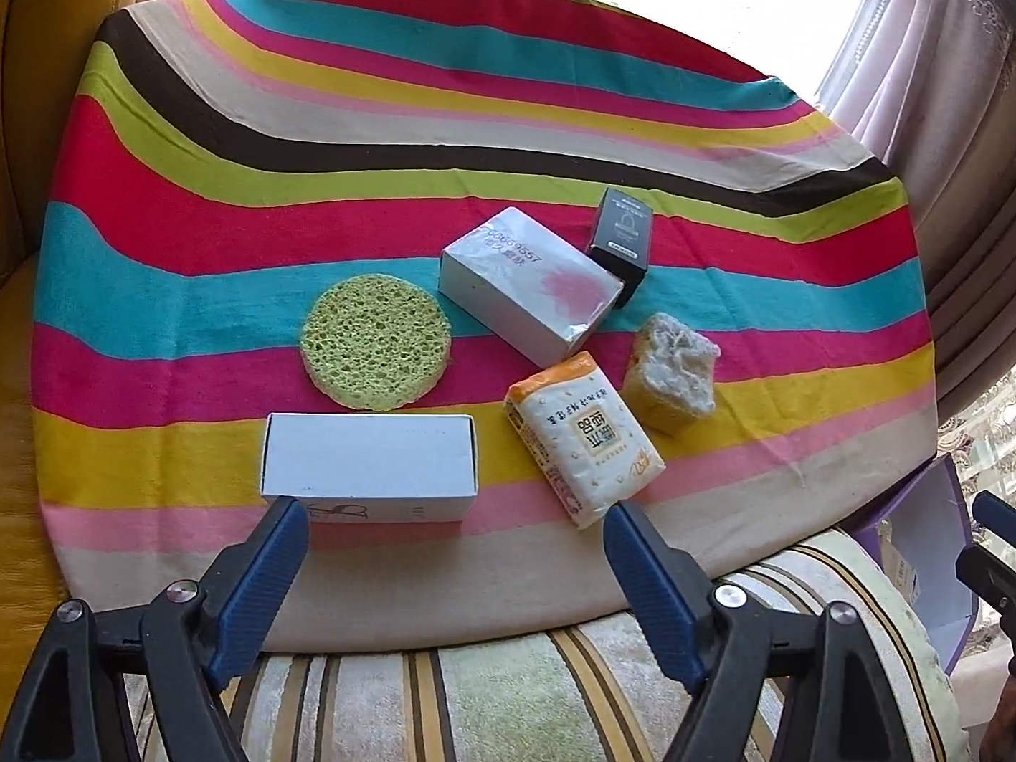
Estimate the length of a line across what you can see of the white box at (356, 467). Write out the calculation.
Actual span ~ 8.4 cm
Opposite edges: (261, 467), (477, 469)
Apparent span = sqrt((477 - 261)**2 + (469 - 467)**2) = 216 px
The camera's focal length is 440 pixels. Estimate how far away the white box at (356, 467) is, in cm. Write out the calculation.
Distance = focal length * actual span / apparent span = 440 * 8.4 / 216 = 17.1 cm
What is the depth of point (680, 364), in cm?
22.2
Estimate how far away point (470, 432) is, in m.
0.175
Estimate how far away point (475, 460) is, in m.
0.170
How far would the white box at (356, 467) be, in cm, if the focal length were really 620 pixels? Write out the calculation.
Distance = focal length * actual span / apparent span = 620 * 8.4 / 216 = 24.1 cm
